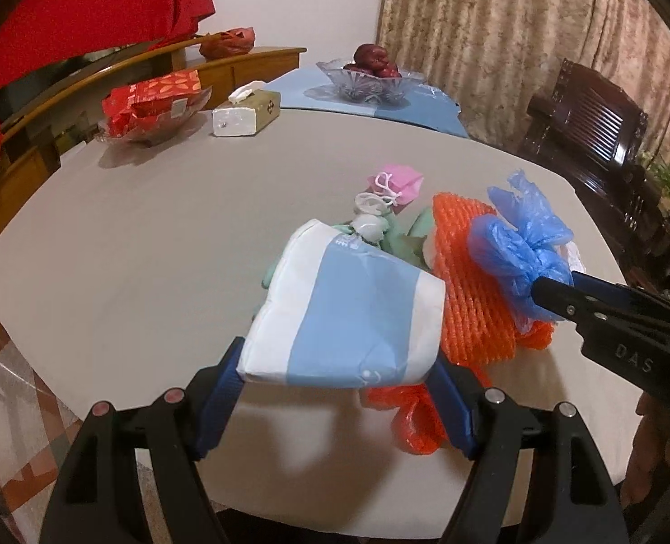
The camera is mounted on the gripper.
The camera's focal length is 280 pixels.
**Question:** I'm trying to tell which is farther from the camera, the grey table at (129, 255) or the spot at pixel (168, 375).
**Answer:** grey table at (129, 255)

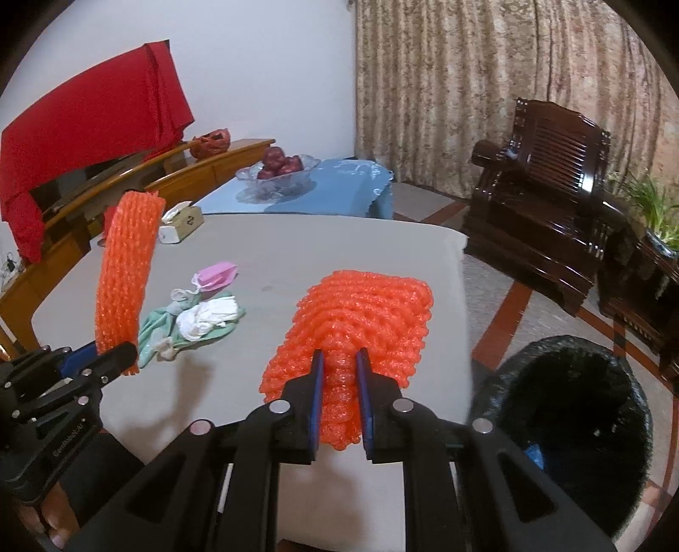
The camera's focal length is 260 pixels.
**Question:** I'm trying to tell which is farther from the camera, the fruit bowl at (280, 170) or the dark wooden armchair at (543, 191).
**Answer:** dark wooden armchair

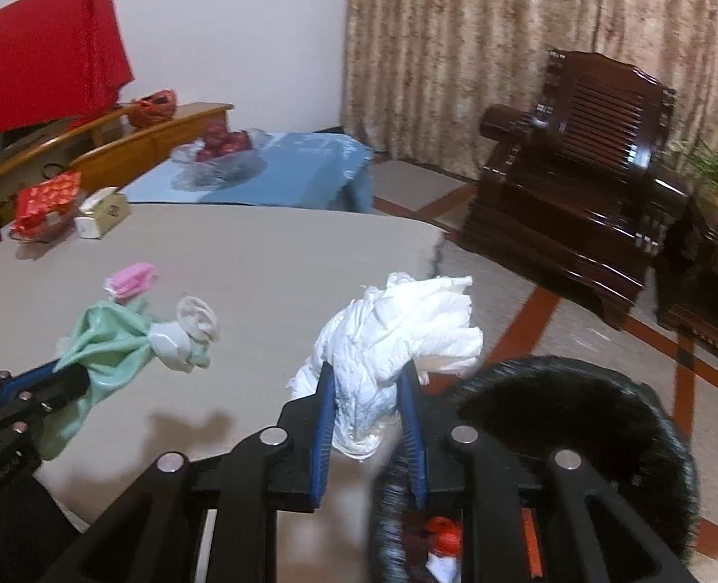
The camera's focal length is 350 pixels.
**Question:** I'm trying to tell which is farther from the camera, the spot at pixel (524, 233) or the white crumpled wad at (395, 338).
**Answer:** spot at pixel (524, 233)

